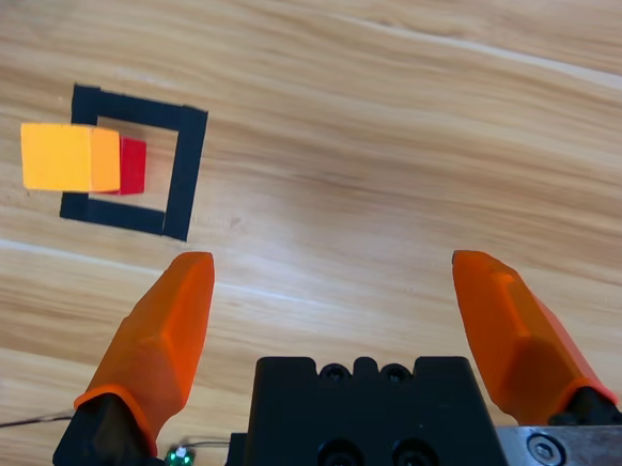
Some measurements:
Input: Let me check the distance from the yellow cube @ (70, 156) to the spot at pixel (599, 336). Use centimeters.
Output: 41.5 centimeters
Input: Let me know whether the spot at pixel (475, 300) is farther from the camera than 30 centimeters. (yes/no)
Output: no
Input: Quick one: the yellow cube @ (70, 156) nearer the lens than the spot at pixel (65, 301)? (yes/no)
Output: yes
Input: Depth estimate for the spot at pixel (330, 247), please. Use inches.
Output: 13.1 inches
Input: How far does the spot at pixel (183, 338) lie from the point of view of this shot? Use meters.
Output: 0.112 meters
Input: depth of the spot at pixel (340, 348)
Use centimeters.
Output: 34.5 centimeters
